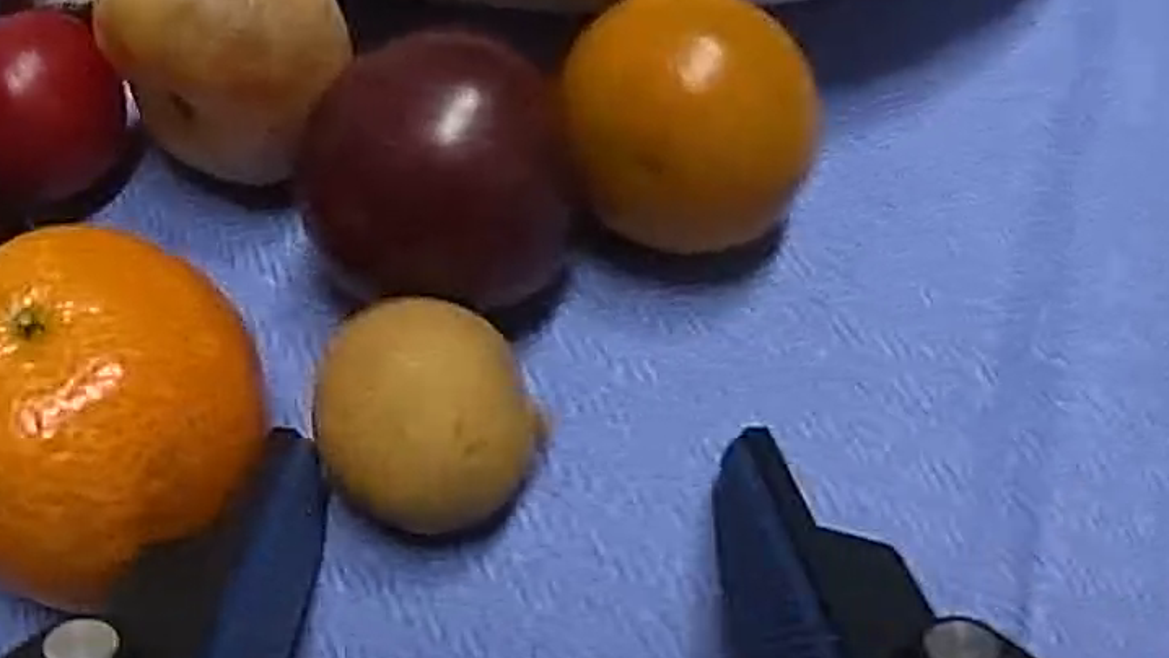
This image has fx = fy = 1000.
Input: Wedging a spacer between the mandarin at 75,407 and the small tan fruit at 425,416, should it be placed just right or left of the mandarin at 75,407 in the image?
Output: Right.
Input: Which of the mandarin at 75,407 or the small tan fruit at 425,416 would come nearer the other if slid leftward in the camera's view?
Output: The small tan fruit.
